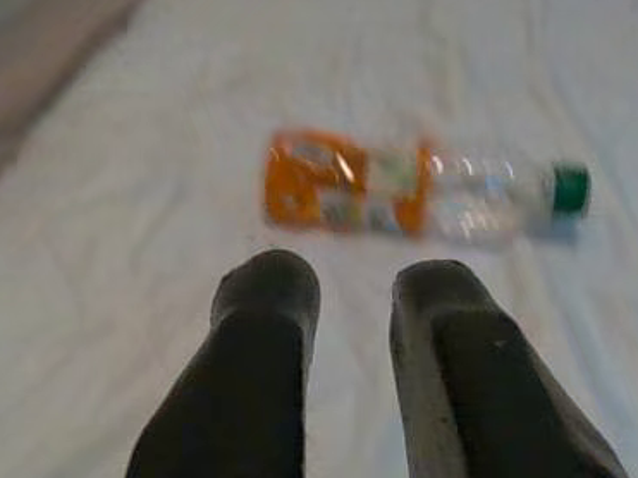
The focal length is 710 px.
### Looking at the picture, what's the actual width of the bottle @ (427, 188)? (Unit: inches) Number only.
2.2

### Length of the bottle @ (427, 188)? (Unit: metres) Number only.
0.182

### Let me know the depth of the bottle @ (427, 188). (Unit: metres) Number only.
0.404

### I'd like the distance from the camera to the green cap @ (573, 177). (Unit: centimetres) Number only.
39.3

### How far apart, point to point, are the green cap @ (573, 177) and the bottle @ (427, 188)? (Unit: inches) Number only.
3.2

